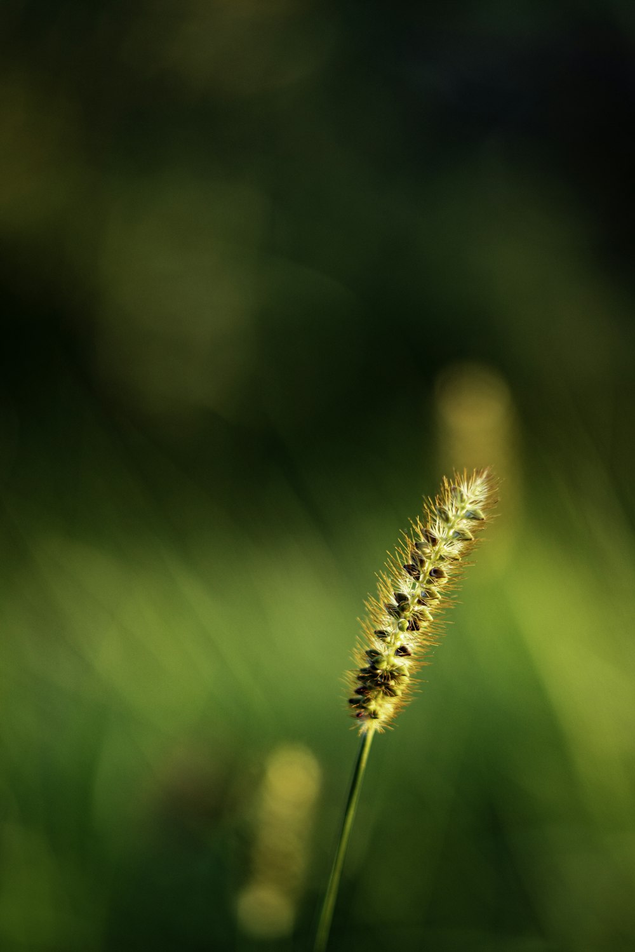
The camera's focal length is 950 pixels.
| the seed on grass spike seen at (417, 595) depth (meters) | 0.160 |
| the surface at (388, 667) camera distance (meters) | 0.160 |
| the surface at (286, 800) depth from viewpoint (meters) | 0.202 |
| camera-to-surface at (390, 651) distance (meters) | 0.159 |
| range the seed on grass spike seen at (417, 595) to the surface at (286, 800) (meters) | 0.069 |
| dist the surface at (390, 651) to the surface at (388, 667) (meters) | 0.003 |
